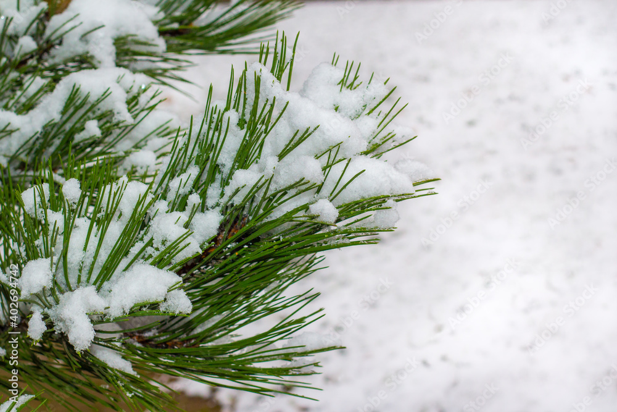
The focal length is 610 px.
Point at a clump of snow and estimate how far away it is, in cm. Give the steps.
Position in the image: (367, 180)
Edge pixels: (325, 181), (410, 179)
Size in the image = sqrt((410 - 325)^2 + (181 - 179)^2) = 85 px
Physical size ≈ 5.7 cm
Depth = focal length * physical size / size in the image = 610 * 5.7 / 85 = 40.9 cm
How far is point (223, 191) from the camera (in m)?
0.42
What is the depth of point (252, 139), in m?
0.41
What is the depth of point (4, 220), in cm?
42.4
